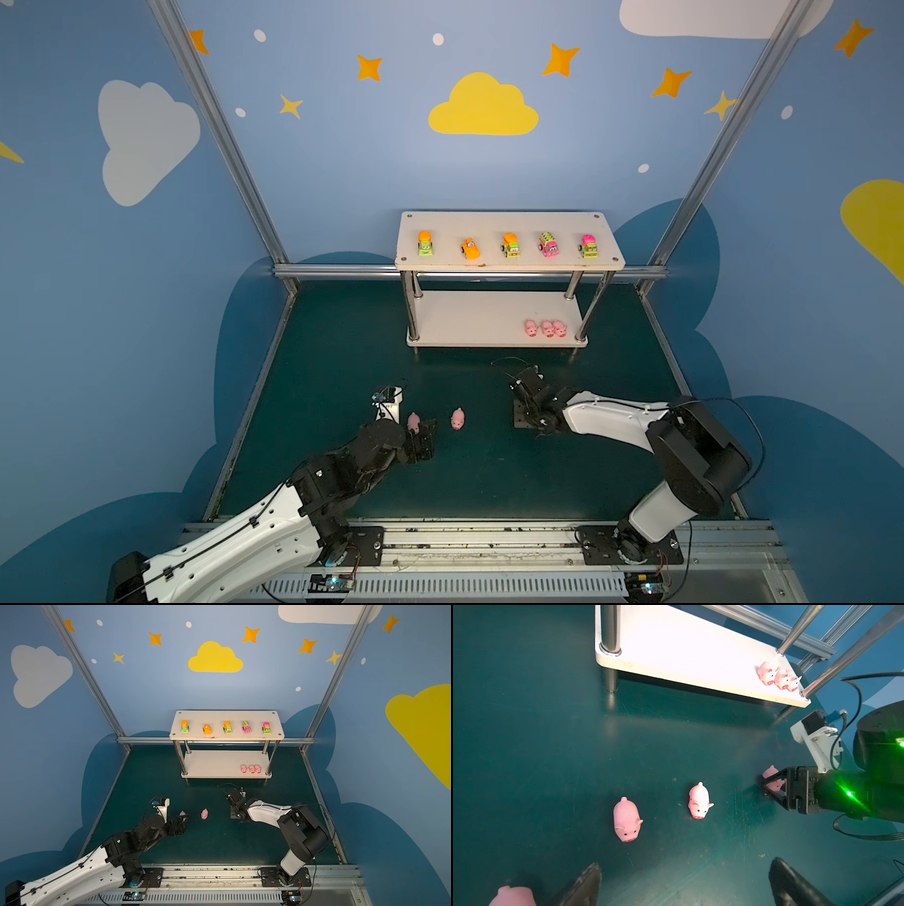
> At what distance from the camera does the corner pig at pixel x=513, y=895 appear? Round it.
0.15 metres
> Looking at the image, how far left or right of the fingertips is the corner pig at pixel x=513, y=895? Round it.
0.15 metres to the left
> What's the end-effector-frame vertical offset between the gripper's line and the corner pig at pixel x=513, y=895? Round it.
0.07 metres down
